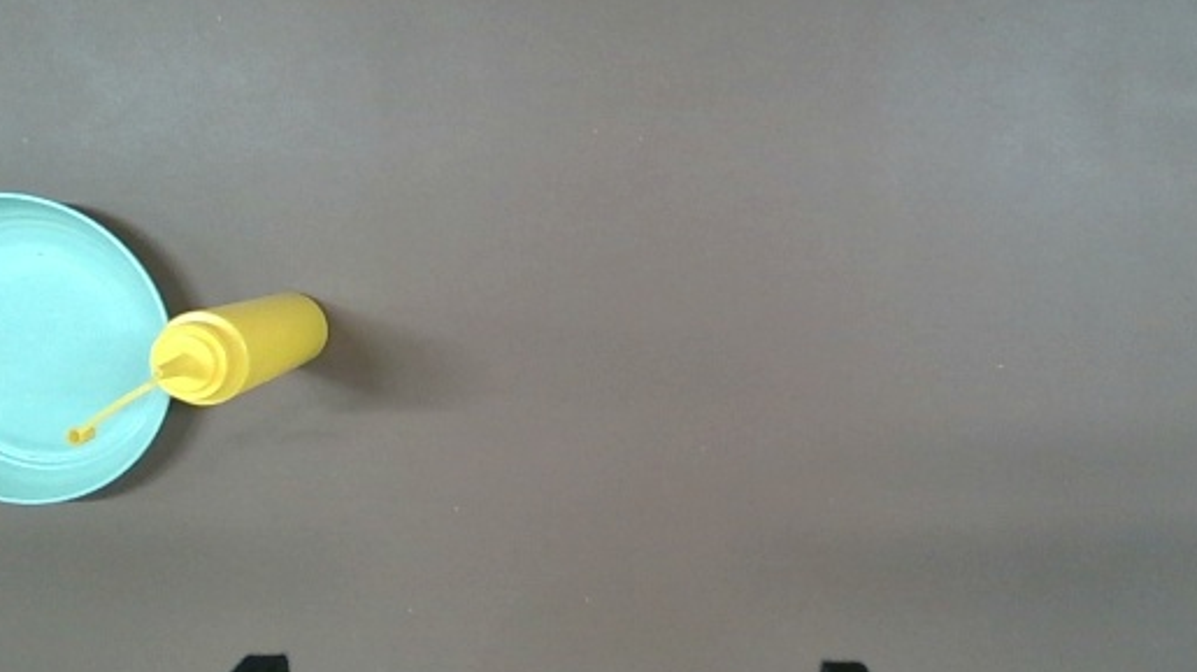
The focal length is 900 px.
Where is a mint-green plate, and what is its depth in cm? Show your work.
Location: (19, 319)
Edges: (20, 196), (20, 501)
Apparent span = 501 - 196 = 305 px
Actual span ~ 19.5 cm
Depth = focal length * actual span / apparent span = 900 * 19.5 / 305 = 57.5 cm
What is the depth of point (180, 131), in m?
0.564
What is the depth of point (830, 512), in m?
0.599
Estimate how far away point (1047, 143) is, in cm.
56.3
